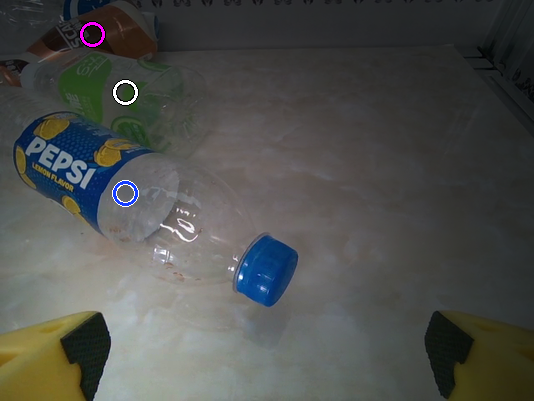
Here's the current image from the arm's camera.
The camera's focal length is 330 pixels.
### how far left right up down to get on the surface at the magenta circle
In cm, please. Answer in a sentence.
Getting the TCP in line with the surface at the magenta circle takes 16.0 centimetres left and 8.3 centimetres up.

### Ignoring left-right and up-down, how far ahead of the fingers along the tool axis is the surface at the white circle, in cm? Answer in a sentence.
The forward offset of the surface at the white circle from the gripper's fingertips along the tool axis is 16.4 centimetres.

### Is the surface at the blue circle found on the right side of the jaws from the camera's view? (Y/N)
N

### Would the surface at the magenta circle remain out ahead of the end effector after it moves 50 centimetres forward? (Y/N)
N

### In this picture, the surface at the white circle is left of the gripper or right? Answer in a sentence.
With respect to the fingers, the surface at the white circle is located on the left.

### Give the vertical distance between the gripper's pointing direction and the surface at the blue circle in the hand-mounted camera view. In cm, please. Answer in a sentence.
On the wrist cam picture, the surface at the blue circle is away from where the fingers aim, vertically, by 0.6 centimetres up.

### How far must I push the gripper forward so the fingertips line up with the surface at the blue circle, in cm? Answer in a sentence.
Only counting the approach direction, the surface at the blue circle is forward of the fingertip plane by 8.1 centimetres.

